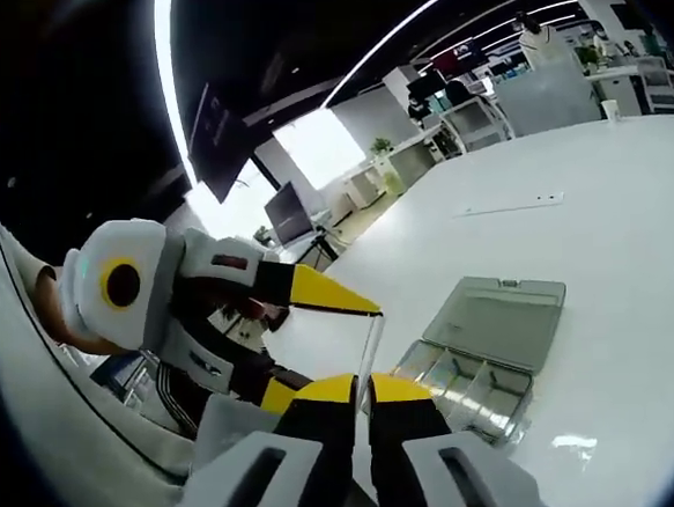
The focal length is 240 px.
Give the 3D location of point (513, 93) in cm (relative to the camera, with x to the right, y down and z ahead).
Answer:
(75.9, -73.1, 68.7)

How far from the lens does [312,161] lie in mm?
4983

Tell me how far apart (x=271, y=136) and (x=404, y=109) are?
348.7cm

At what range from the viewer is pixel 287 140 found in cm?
476.2

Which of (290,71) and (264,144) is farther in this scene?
(264,144)

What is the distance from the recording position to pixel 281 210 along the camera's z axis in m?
1.08

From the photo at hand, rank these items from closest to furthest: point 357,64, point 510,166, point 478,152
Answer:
1. point 510,166
2. point 478,152
3. point 357,64

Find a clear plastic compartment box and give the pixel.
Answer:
(464, 383)

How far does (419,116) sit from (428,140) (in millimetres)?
670

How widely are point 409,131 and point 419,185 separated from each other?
5.57 metres

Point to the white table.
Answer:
(613, 215)

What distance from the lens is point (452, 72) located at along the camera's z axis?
1.99 m

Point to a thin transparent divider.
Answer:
(367, 353)

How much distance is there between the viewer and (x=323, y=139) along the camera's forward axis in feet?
16.41

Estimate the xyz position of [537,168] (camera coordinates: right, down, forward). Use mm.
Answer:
(545, -247, 476)

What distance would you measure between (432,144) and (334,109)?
2.73 metres

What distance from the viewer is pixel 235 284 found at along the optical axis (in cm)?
13.0

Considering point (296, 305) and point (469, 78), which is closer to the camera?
point (296, 305)

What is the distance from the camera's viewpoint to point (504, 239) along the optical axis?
383 mm

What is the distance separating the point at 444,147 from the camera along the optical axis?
3.53 meters
